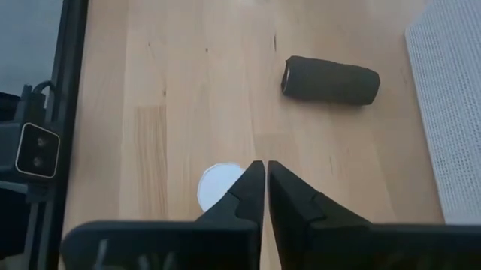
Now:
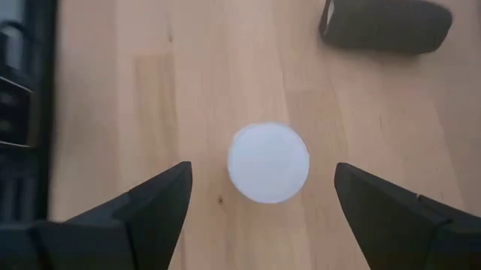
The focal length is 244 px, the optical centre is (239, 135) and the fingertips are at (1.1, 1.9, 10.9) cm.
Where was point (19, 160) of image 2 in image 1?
[43, 187]
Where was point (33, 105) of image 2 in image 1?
[58, 146]
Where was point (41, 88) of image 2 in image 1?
[65, 132]
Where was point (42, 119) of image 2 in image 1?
[63, 156]
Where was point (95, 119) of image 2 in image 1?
[103, 155]
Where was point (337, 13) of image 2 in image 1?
[292, 74]
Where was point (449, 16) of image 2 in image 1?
[377, 78]
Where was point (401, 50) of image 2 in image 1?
[345, 102]
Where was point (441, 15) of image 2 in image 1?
[370, 77]
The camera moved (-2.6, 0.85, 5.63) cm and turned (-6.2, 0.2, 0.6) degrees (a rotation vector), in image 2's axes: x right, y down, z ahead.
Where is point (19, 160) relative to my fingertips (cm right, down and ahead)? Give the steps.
Match in image 1: (43, 187)
Lens distortion: small
Without the rotation = (43, 187) rotated by (6.2, -0.2, -0.6) degrees = (45, 162)
Shift in x = 45 - 19 = 26 px
Pixels from centre = 45 - 239 = -194 px
Depth = (focal length * move right - pixels from centre * move ahead) / shift = (244 * (-2.6) - (-194) * 5.63) / 26 = (-634.4 - (-1092.22)) / 26 = 457.82 / 26 = 17.6 cm
Right of the camera: about -16.1 cm
Down from the camera: about 1.8 cm
From the fingertips = (right, down, depth) - fingertips = (-16.1, 1.8, 17.6) - (1.1, 1.9, 10.9) = (-17.2, -0.1, 6.7) cm
Between the fingers? no
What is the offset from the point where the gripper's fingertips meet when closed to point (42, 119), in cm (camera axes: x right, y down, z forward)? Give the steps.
Match in image 1: (63, 156)
Lens distortion: small
Without the rotation = (63, 156) rotated by (6.2, -0.2, -0.6) degrees = (62, 131)
Shift in x = 62 - 42 = 20 px
Pixels from centre = 62 - 239 = -177 px
Depth = (focal length * move right - pixels from centre * move ahead) / shift = (244 * (-2.6) - (-177) * 5.63) / 20 = (-634.4 - (-996.51)) / 20 = 362.11 / 20 = 18.1 cm
Right of the camera: about -14.8 cm
Down from the camera: about -1.2 cm
From the fingertips = (right, down, depth) - fingertips = (-14.8, -1.2, 18.1) - (1.1, 1.9, 10.9) = (-15.9, -3.1, 7.2) cm
Between the fingers? no
